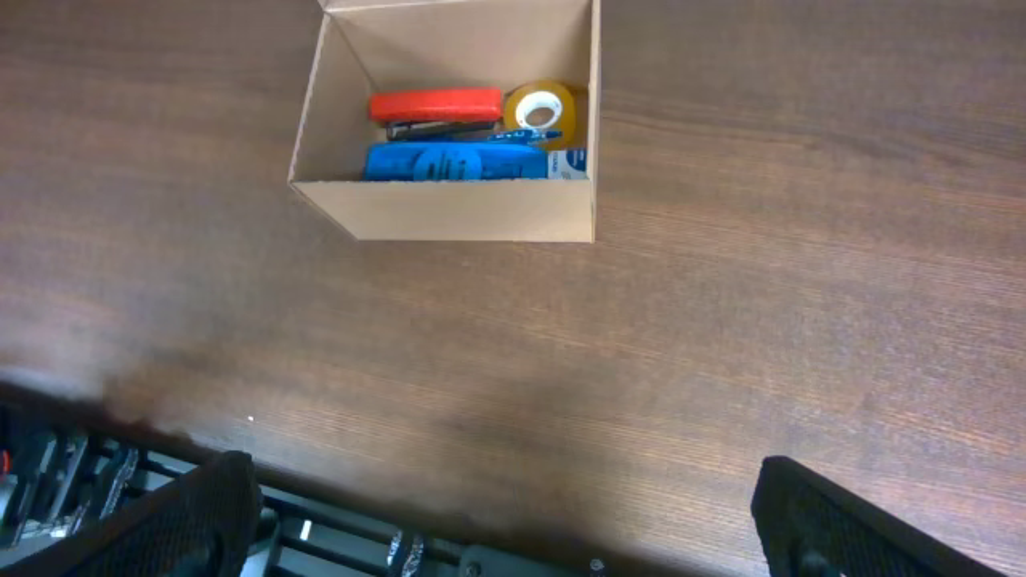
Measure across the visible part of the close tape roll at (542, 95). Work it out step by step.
Physical span ≈ 5.6 cm
Opposite edges: (504, 115), (576, 115)
Apparent span = 576 - 504 = 72 px
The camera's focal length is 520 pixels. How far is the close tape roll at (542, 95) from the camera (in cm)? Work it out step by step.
Distance from the camera = focal length × physical span / apparent span = 520 × 5.6 / 72 = 40.4 cm
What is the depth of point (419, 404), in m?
0.379
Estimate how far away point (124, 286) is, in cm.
45.1
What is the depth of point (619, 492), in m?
0.342
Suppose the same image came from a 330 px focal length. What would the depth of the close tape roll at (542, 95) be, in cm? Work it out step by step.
Distance from the camera = focal length × physical span / apparent span = 330 × 5.6 / 72 = 25.7 cm
